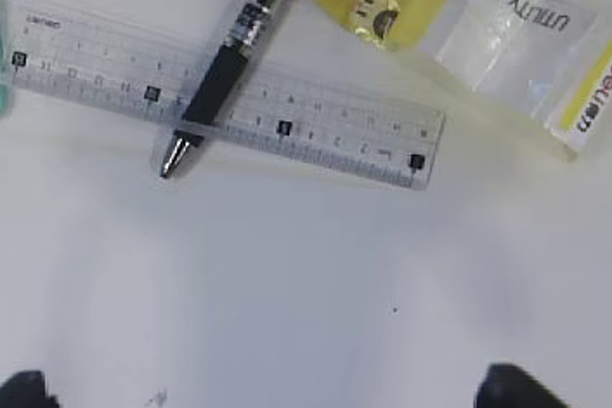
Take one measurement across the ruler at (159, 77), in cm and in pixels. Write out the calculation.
True span ≈ 16.0 cm
Opposite edges: (10, 39), (436, 150)
Span in pixels = √((436 − 10)² + (150 − 39)²) = 440 px
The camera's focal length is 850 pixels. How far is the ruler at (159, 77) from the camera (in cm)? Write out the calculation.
Depth = focal length × true span ÷ span in pixels = 850 × 16.0 ÷ 440 = 30.9 cm
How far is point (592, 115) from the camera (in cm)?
28.2
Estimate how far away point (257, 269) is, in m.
0.316
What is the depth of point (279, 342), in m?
0.313
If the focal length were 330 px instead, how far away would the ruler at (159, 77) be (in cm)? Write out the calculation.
Depth = focal length × true span ÷ span in pixels = 330 × 16.0 ÷ 440 = 12.0 cm
